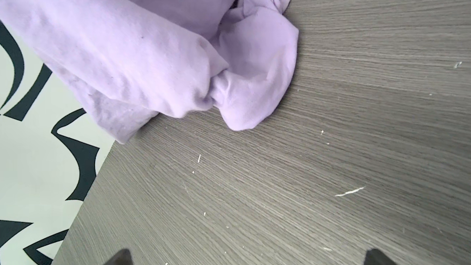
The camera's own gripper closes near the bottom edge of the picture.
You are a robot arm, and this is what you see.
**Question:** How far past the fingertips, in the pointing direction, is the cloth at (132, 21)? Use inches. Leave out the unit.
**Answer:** 5.5

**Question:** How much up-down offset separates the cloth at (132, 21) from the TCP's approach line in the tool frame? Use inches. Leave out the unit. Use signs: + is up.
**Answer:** 2.8

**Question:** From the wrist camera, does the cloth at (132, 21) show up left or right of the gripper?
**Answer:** left

